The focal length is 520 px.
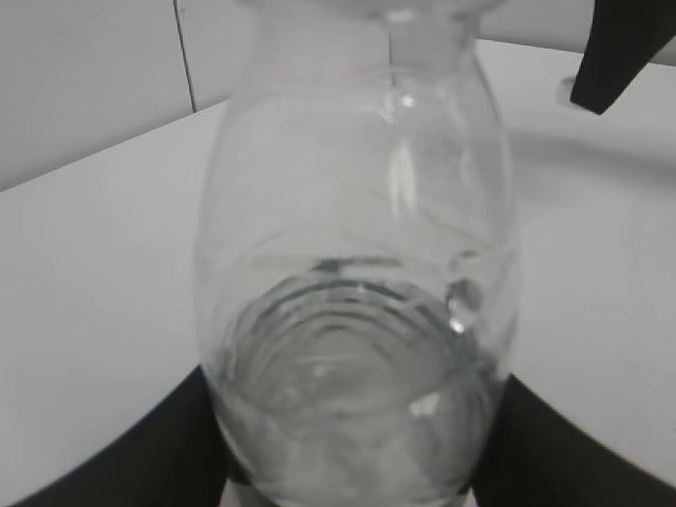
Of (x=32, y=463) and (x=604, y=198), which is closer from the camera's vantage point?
(x=32, y=463)

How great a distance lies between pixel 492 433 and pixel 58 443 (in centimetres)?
16.8

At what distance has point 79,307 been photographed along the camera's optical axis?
25.9 centimetres

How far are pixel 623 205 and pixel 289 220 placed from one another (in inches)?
8.26

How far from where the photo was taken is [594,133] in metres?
0.416

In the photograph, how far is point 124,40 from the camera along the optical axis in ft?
1.261

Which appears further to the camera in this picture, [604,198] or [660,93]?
[660,93]

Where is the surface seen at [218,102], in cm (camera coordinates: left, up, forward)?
(11.0, 12.2, 47.8)

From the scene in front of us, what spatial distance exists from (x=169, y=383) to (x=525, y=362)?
0.494ft

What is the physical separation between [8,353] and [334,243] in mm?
155

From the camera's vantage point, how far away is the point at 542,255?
0.939ft

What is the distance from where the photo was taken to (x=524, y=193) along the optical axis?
34.0 centimetres

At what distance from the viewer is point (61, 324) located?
0.817 feet

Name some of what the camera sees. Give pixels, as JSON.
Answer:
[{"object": "clear ribbed bottle", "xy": [354, 306]}]

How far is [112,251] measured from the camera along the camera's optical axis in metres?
0.297

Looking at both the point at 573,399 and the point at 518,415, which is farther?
the point at 573,399

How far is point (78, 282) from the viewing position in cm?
27.5

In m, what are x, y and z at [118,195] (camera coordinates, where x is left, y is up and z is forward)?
(0.147, 0.027, 0.350)
